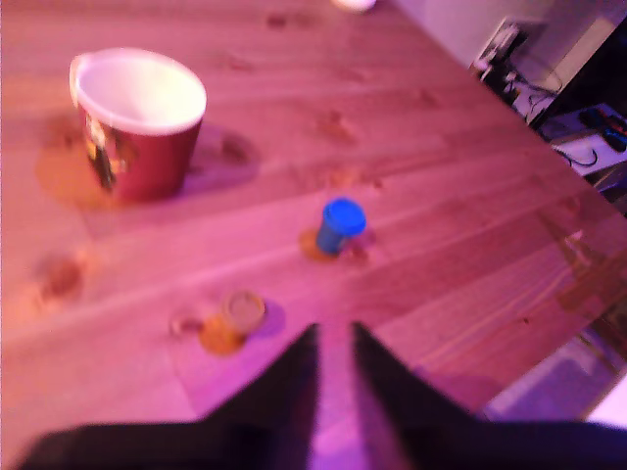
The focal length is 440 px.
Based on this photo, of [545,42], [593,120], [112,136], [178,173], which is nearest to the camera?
[112,136]

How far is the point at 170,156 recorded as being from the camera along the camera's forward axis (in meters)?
0.305

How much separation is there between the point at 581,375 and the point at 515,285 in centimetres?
9.4

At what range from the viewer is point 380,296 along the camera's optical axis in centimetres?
36.4

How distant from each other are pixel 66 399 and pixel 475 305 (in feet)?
1.046

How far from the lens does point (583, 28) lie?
5.467 feet

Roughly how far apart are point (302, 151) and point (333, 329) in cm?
19.7

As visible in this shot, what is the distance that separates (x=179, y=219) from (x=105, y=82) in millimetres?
108

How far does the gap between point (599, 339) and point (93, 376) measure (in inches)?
17.35

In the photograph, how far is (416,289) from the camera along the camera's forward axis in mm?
383

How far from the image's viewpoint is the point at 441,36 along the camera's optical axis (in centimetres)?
120.7

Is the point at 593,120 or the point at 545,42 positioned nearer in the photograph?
the point at 545,42

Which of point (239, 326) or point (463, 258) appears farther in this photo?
point (463, 258)

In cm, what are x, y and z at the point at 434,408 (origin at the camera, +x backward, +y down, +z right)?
(-8.0, 3.0, 2.1)

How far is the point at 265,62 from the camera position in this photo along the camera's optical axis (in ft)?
1.724

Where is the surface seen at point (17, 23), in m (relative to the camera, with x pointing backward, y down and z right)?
(-0.417, -0.205, -0.284)

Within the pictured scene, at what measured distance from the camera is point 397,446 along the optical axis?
74 millimetres

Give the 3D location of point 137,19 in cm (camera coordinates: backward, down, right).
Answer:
(-48.9, -24.3, -19.7)

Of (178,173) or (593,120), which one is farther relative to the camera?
(593,120)

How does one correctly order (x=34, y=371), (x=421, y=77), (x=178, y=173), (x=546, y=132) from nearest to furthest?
(x=34, y=371)
(x=178, y=173)
(x=421, y=77)
(x=546, y=132)

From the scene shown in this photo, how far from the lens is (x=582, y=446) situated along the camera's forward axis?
54 millimetres

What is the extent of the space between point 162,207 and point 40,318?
0.116 metres

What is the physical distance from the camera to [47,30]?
1.393ft
